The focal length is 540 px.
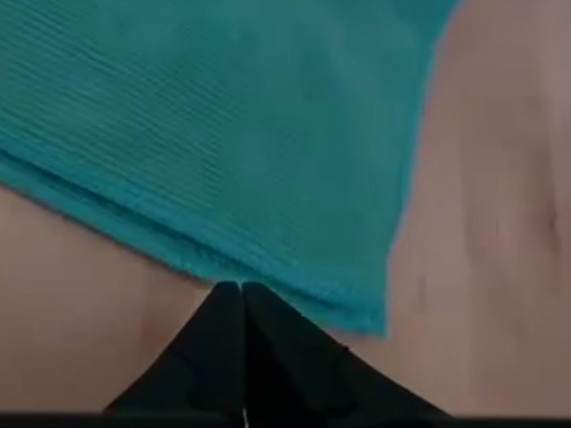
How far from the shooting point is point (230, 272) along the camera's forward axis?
0.128 meters

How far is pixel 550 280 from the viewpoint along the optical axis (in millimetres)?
196

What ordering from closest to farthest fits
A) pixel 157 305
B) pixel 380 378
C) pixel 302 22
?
pixel 380 378 → pixel 157 305 → pixel 302 22

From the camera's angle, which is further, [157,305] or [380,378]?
[157,305]

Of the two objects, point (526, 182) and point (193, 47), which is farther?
point (526, 182)

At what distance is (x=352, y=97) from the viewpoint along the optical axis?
0.162 meters

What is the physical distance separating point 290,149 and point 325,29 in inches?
1.66

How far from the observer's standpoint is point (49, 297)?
0.100 metres

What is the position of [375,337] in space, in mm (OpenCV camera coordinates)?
(23, 32, 147)

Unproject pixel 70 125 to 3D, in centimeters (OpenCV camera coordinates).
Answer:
(-4.7, -1.9, 11.3)

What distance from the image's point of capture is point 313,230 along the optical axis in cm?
14.3

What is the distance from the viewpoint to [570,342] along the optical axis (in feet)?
0.635

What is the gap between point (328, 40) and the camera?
0.533ft

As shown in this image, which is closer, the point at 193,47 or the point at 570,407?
the point at 193,47

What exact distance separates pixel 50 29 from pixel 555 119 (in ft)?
0.611

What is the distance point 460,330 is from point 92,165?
11.4 cm

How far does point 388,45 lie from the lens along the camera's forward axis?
17.7cm

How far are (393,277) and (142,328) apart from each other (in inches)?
2.93

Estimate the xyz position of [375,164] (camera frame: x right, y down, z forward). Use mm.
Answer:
(25, -14, 162)

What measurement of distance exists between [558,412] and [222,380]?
0.506 feet

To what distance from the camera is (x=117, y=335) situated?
10.7 centimetres

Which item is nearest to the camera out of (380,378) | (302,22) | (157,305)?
(380,378)
